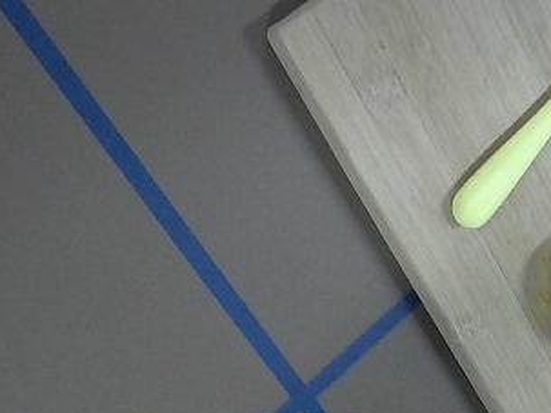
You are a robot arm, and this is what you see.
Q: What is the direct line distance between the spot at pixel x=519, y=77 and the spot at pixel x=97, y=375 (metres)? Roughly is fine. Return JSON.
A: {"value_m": 0.26}
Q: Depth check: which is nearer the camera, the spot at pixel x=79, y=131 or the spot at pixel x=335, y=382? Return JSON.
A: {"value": "spot at pixel x=79, y=131"}
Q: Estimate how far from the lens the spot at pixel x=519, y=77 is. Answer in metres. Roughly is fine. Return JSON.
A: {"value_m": 0.44}
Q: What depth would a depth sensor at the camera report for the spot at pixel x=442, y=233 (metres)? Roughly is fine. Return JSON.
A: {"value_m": 0.44}
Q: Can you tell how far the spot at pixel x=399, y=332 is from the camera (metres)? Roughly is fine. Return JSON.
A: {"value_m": 0.46}
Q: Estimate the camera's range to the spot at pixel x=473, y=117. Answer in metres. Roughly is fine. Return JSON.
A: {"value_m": 0.44}
